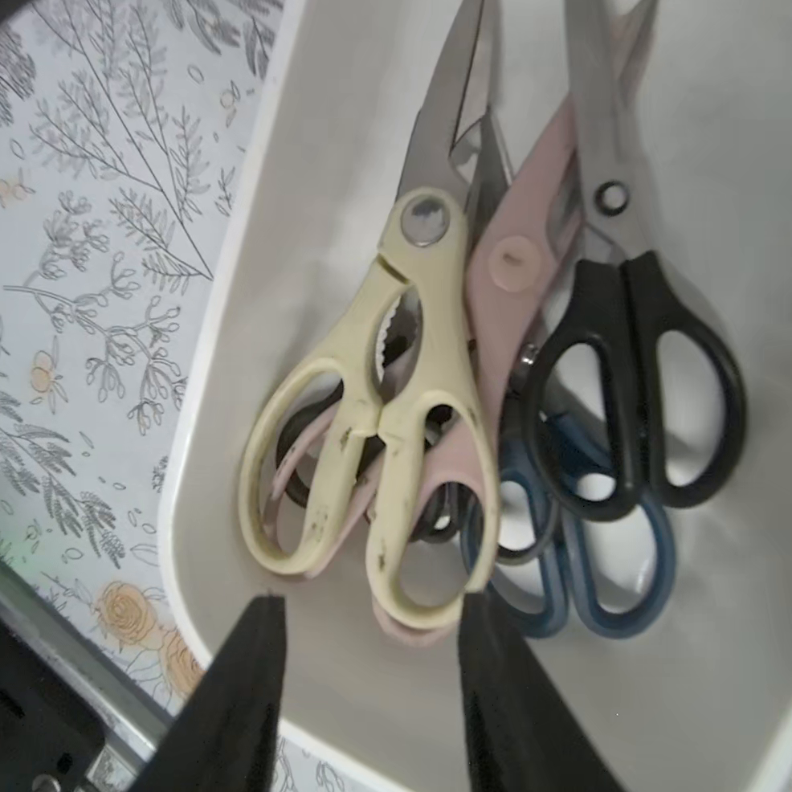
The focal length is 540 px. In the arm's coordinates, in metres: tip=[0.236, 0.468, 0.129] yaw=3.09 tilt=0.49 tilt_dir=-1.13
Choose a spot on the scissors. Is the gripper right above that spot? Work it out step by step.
Scissors: pixel (622, 308)
Spot straight below the gripper: (434, 483)
Offset right in the picture ≈ 0.054 m
Offset up in the picture ≈ 0.051 m
Picture right, in the arm's axes = (cos(yaw), sin(yaw)) = (cos(3.09), sin(3.09)) = (-0.999, 0.052)
Picture up, in the arm's axes = (-sin(yaw), cos(yaw)) = (-0.052, -0.999)
Move = offset right · picture right + offset up · picture up = 0.054 · (-0.999, 0.052) + 0.051 · (-0.052, -0.999) = (-0.057, -0.048) m
New position = tip + move = (0.236, 0.468) + (-0.057, -0.048) = (0.179, 0.420) m
Length of the move = √((-0.057)² + (-0.048)²) = 0.075 m
Lined up (within 0.02 m)? 0.075 ≥ 0.02, so no
